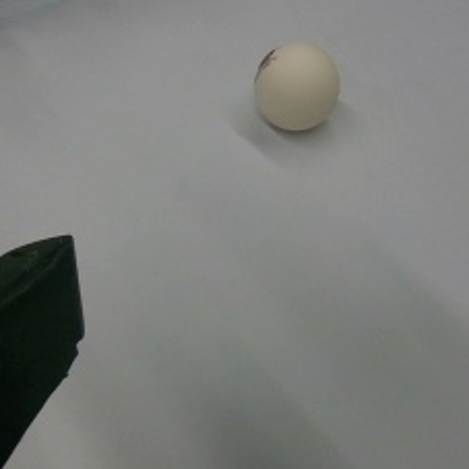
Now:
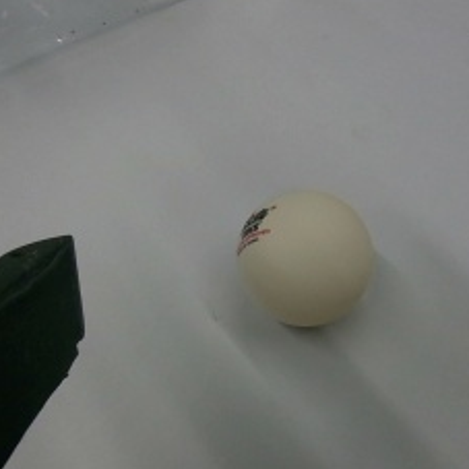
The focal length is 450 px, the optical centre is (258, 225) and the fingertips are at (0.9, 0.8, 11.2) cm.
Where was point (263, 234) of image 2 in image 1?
[274, 59]
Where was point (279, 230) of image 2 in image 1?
[284, 57]
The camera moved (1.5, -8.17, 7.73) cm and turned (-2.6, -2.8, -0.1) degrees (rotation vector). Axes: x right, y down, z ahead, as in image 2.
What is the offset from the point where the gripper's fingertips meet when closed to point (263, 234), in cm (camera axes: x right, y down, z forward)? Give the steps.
Same point in image 1: (274, 59)
Lens distortion: small
Without the rotation = (274, 59) rotated by (2.6, 2.8, 0.1) degrees = (297, 35)
Disparity in y = 35 - 234 = -199 px
Pixels from centre = 35 - 225 = -190 px
Depth = (focal length · move down - pixels from centre · move ahead) / disparity = (450 · (-8.17) - (-190) · 7.73) / (-199) = (-3676.5 - (-1468.7)) / (-199) = -2207.8 / (-199) = 11.1 cm
Right of the camera = (x - centre x) · depth / focal length = (263 - 258) · 11.1 / 450 = 0.1 cm
Down from the camera = (y - centre y) · depth / focal length = (234 - 225) · 11.1 / 450 = 0.2 cm
Offset = (right, down, depth) - fingertips = (0.1, 0.2, 11.1) - (0.9, 0.8, 11.2) = (-0.8, -0.6, -0.1) cm
Would the fingertips close on that exact spot? yes
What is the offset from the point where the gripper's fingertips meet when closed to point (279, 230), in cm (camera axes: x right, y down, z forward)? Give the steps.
Same point in image 1: (284, 57)
Lens distortion: small
Without the rotation = (284, 57) rotated by (2.6, 2.8, 0.1) degrees = (307, 33)
Disparity in y = 33 - 230 = -197 px
Pixels from centre = 33 - 225 = -192 px
Depth = (focal length · move down - pixels from centre · move ahead) / disparity = (450 · (-8.17) - (-192) · 7.73) / (-197) = (-3676.5 - (-1484.16)) / (-197) = -2192.34 / (-197) = 11.1 cm
Right of the camera = (x - centre x) · depth / focal length = (279 - 258) · 11.1 / 450 = 0.5 cm
Down from the camera = (y - centre y) · depth / focal length = (230 - 225) · 11.1 / 450 = 0.1 cm
Offset = (right, down, depth) - fingertips = (0.5, 0.1, 11.1) - (0.9, 0.8, 11.2) = (-0.4, -0.7, -0.1) cm
Would the fingertips close on that exact spot? yes
